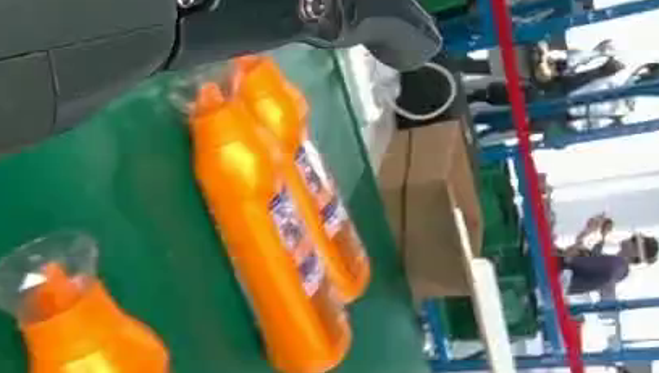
Prompt: how about point (67, 301), is it farther than 20 centimeters from the camera
Format: JSON
Response: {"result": true}

Prompt: Which lies at the greater depth: point (81, 264) or point (244, 84)? Format: JSON
Response: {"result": "point (244, 84)"}

Prompt: Given 200 centimeters, is point (454, 37) nearer the camera than that? Format: JSON
Response: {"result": false}

